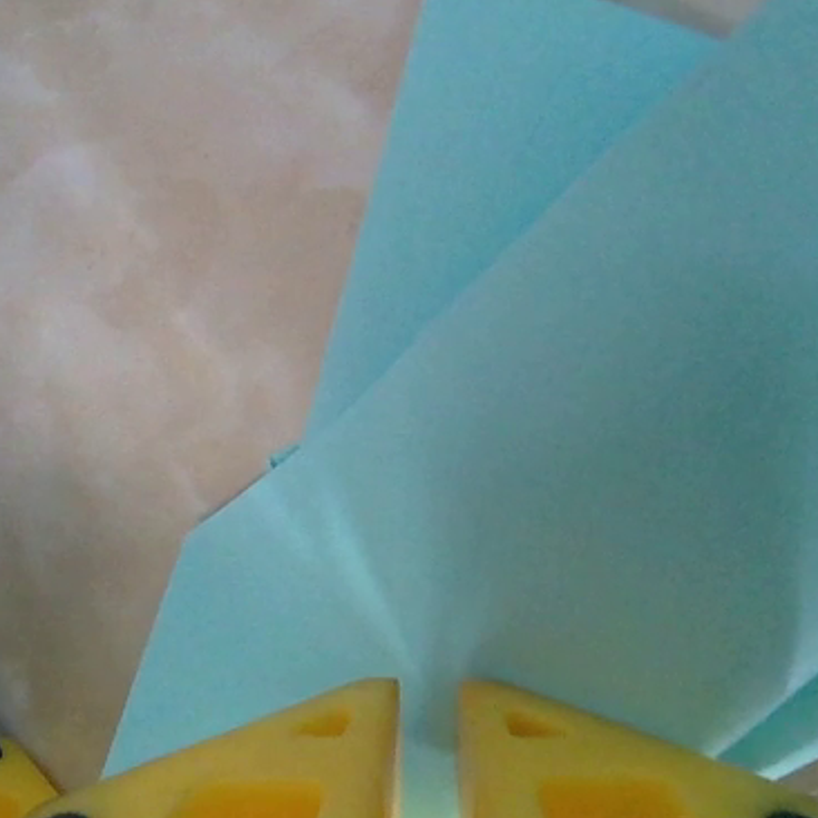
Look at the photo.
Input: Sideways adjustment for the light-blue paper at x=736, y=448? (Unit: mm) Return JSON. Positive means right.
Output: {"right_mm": 24}
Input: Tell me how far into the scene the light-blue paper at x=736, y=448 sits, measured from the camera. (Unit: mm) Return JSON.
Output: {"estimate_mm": 71}
